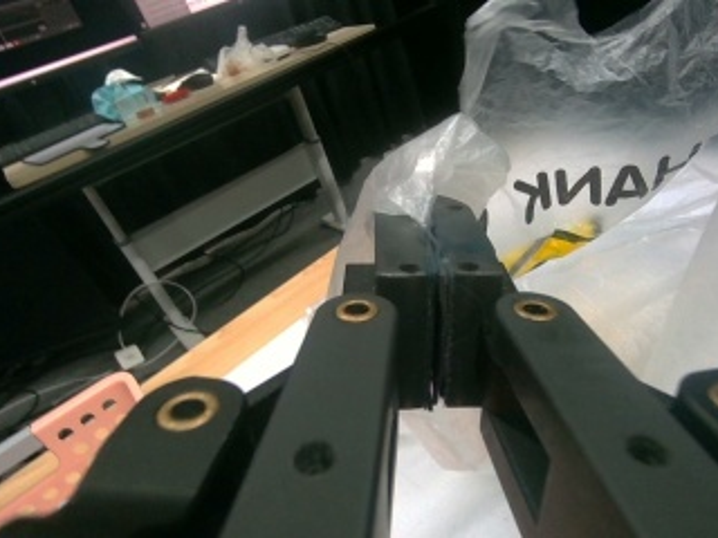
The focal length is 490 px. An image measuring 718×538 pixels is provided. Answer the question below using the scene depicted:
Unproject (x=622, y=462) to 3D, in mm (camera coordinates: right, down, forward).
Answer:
(28, 20, 49)

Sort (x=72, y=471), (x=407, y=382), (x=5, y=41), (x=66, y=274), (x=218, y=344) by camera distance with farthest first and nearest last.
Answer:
(x=66, y=274)
(x=5, y=41)
(x=218, y=344)
(x=72, y=471)
(x=407, y=382)

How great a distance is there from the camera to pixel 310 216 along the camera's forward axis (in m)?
2.22

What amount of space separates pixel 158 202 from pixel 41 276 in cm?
41.0

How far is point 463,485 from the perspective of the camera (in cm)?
29.2

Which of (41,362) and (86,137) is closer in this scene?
(86,137)

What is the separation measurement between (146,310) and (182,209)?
0.37m

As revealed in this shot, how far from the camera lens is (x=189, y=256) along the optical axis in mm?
2059

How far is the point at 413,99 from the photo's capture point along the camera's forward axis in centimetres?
224.8

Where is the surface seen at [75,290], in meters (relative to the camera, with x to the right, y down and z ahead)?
(-0.902, 0.068, 1.615)

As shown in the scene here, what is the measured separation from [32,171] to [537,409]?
125.9 centimetres

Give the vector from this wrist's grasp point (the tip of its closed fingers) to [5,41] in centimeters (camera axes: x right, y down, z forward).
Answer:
(-89.7, -56.9, 117.8)

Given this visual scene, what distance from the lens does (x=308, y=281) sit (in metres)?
0.56

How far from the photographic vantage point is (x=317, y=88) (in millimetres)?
2145

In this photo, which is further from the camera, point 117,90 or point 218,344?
point 117,90

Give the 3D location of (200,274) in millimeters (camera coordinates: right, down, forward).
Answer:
(-647, 23, 2060)

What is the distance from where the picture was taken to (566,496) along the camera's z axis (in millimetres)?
55

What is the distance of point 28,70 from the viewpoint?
1.32 metres

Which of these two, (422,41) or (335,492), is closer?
(335,492)

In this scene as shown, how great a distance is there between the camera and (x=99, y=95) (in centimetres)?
125.2

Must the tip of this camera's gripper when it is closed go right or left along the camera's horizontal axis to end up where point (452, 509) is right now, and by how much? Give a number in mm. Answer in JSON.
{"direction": "right", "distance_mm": 43}

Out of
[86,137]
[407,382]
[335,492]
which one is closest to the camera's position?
[335,492]

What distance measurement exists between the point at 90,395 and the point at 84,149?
3.025 feet

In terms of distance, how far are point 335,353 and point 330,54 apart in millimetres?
1301

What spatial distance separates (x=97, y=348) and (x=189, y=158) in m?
0.74

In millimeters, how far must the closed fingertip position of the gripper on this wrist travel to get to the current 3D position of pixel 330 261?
480

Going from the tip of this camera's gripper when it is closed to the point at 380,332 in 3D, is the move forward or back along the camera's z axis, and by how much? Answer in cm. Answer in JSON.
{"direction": "back", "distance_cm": 3.5}
